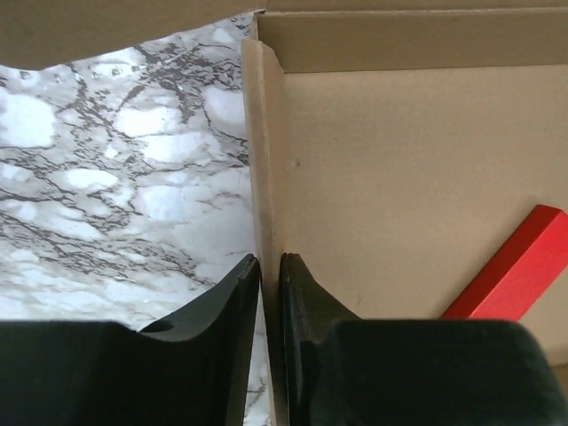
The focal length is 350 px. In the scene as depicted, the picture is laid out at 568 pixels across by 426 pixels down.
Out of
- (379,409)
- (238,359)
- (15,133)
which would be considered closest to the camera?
(379,409)

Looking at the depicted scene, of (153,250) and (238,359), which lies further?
(153,250)

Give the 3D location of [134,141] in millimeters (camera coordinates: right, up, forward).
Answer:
(-66, 33, 149)

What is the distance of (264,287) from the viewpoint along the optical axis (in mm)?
119

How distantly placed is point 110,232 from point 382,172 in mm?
128

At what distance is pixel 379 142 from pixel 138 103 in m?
0.108

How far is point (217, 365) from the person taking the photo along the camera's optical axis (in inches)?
2.42

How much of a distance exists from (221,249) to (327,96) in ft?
0.282

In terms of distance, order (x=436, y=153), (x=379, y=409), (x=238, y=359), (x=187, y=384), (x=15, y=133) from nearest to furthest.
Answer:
1. (x=379, y=409)
2. (x=187, y=384)
3. (x=238, y=359)
4. (x=15, y=133)
5. (x=436, y=153)

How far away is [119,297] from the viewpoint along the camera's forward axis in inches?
6.44

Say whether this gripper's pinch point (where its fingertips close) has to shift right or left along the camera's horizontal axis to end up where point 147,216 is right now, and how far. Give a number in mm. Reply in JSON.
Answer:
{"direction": "left", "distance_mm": 56}

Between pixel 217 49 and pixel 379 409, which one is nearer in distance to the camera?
pixel 379 409

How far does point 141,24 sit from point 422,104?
0.125 m

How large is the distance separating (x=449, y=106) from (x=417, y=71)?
2.3cm

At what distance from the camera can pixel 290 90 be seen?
0.152 m

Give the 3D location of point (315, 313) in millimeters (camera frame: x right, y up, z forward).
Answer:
(7, -23, 82)

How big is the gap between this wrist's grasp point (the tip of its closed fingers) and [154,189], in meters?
0.061

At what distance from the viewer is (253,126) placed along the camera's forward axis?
0.110 metres

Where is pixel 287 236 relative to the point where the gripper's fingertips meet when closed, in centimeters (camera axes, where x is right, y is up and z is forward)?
(0.8, 1.0, 1.7)

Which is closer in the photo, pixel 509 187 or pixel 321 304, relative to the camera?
pixel 321 304

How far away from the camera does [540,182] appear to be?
179 mm

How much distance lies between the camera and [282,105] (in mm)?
144

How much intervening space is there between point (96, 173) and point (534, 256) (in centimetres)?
21.2

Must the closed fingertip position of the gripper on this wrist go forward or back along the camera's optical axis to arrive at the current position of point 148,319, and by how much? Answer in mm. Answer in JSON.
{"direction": "forward", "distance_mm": 20}

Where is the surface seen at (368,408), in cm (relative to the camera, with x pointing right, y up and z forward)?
(0.7, -1.6, 2.9)

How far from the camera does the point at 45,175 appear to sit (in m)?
0.146

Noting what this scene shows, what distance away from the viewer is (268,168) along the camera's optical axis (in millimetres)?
112
